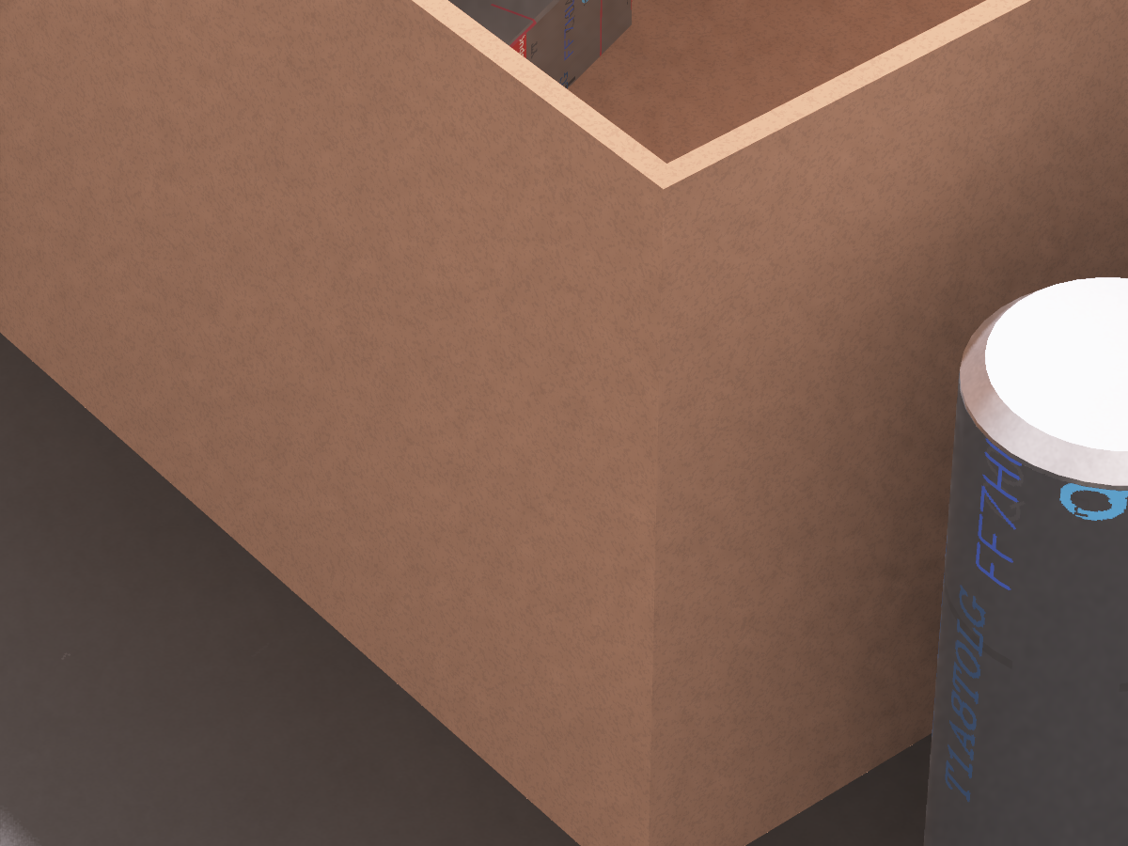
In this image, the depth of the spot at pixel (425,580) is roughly 93.4 cm.
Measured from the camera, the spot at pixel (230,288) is 94.6 cm away.
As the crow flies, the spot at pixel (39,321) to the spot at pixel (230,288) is 8.9 cm.
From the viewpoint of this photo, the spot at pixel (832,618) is 90.8 cm away.
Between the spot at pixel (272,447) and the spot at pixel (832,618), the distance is 12.3 cm.
